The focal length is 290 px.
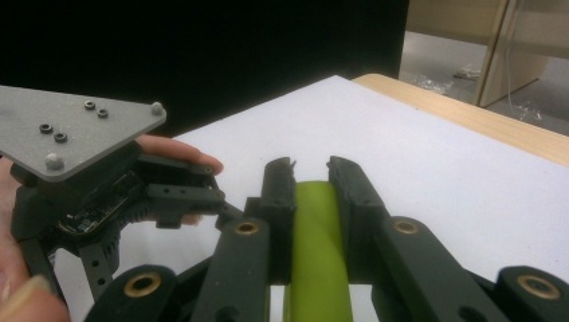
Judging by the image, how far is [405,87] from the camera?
541 millimetres

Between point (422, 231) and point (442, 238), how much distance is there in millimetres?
228

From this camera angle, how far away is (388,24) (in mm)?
1259

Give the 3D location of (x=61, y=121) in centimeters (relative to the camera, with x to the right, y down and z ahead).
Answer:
(-9.4, -1.7, 12.2)

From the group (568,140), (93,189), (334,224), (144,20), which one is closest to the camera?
(334,224)

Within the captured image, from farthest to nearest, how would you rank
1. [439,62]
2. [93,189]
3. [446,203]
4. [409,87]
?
[439,62], [409,87], [446,203], [93,189]

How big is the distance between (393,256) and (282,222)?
2.8cm

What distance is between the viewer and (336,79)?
1.839 ft

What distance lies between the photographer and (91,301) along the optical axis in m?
0.257

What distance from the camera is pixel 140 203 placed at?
17.7 cm

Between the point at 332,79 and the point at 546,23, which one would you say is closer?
the point at 332,79

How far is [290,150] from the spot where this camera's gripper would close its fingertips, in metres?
0.287

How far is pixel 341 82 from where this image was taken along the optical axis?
550 millimetres

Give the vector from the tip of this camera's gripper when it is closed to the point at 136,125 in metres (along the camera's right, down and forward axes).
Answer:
(-0.078, -0.023, 0.024)

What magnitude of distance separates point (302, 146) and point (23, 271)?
1.036ft

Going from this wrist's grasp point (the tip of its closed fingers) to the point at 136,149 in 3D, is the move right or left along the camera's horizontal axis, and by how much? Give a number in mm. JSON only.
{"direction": "left", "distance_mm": 85}

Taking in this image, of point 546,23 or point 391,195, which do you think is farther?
point 546,23

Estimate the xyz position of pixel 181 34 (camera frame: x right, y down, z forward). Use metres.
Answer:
(-0.279, -0.345, 0.787)

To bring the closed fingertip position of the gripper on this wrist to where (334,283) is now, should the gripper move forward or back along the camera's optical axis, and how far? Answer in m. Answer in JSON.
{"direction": "back", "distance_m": 0.043}

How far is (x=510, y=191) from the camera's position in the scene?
0.294 m

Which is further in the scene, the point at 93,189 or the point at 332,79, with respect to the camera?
the point at 332,79

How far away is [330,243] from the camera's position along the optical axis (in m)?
0.078

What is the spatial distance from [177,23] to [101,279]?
784mm

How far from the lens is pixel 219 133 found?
0.460 meters

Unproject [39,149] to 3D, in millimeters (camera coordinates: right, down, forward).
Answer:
(-94, -4, 110)

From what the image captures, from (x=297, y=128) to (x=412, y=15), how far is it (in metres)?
1.678

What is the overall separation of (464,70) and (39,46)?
2227 mm
